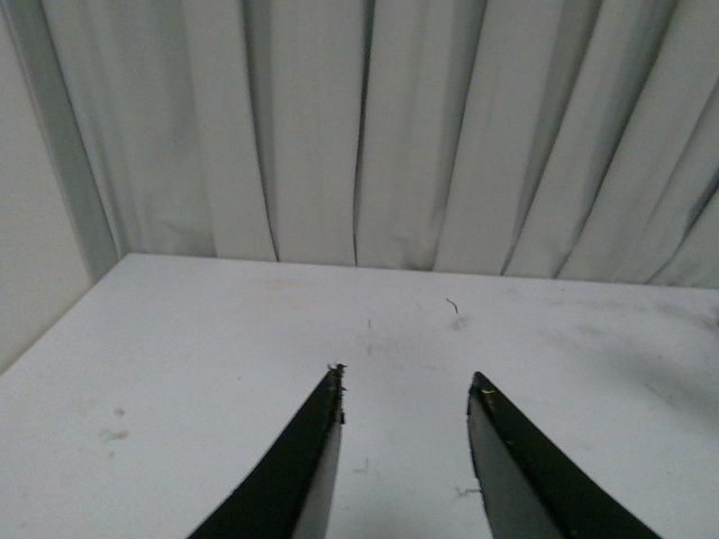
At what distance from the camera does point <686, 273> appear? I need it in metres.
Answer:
Point <686, 273> sits about 0.675 m away.
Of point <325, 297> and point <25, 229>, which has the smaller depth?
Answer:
Point <25, 229> is closer.
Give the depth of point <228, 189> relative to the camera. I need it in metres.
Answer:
About 0.611 m.
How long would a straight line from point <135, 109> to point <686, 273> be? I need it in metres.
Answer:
0.816 m or so.
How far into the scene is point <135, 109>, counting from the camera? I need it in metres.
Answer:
Approximately 0.560 m.
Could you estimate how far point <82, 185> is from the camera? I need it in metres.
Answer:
The depth is 0.591 m.
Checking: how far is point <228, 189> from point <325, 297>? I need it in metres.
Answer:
Just about 0.199 m.
